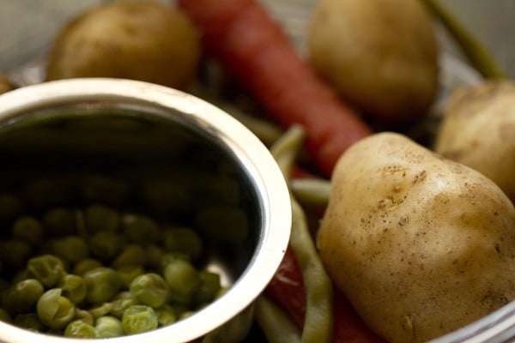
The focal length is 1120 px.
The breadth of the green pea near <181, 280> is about 1.0 cm.
